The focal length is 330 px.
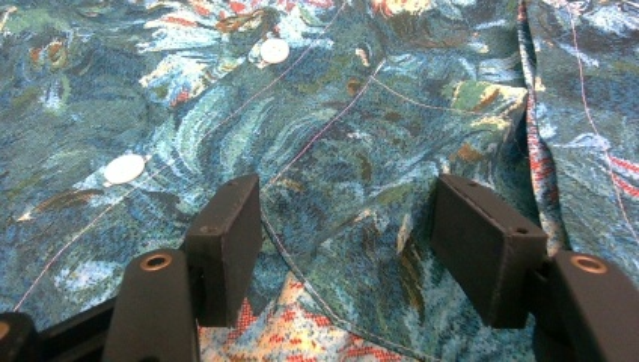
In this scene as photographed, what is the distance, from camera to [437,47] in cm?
14.6

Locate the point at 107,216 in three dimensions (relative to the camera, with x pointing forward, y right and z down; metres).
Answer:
(0.113, -0.073, 0.012)

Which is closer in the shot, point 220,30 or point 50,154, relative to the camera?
point 50,154

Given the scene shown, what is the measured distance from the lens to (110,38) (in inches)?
6.24

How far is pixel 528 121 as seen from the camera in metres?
0.104

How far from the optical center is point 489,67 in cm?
13.0

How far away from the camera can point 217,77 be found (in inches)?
5.76

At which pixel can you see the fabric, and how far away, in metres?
(302, 97), 0.129 metres

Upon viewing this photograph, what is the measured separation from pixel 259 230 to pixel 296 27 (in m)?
0.113

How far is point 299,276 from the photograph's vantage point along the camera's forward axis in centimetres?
8.7

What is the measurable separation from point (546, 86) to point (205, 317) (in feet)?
0.441

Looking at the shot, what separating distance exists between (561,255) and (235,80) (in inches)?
5.17

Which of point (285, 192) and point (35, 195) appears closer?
point (285, 192)

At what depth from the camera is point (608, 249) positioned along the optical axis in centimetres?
7.9

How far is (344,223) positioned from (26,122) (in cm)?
14.5

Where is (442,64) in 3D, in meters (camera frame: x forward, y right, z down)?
(0.137, 0.052, -0.049)

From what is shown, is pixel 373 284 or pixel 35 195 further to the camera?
pixel 35 195

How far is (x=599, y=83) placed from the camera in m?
0.133
